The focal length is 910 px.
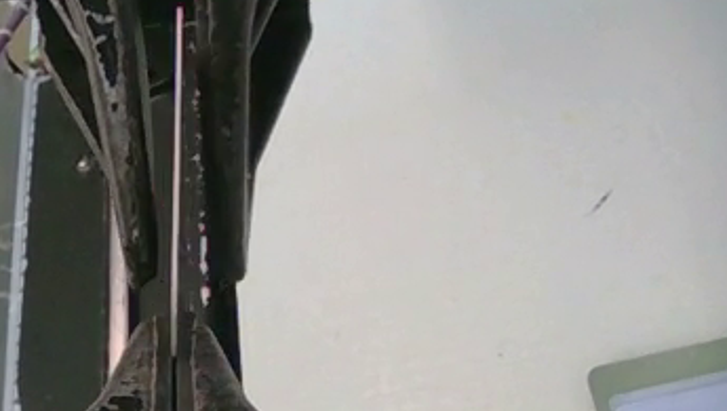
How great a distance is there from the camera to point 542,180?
40.6 centimetres

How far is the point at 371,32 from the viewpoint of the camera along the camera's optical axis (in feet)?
1.573

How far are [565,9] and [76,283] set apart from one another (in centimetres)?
27.9

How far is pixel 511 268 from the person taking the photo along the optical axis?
393 mm

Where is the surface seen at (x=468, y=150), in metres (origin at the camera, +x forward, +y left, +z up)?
(0.427, -0.045, 0.024)

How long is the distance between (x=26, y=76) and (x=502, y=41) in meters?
0.310

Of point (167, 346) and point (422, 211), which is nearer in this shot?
point (167, 346)

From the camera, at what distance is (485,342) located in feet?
1.257

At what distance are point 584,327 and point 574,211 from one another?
0.050 m

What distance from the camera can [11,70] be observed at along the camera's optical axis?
0.582 m

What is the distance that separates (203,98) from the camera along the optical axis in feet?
0.493

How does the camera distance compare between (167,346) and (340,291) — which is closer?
(167,346)

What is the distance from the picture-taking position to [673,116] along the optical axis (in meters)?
0.397

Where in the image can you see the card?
(178,154)

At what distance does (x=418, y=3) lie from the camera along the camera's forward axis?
477 millimetres

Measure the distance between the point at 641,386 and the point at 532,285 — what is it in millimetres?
57

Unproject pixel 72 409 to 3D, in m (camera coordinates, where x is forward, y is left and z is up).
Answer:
(0.437, 0.146, -0.103)
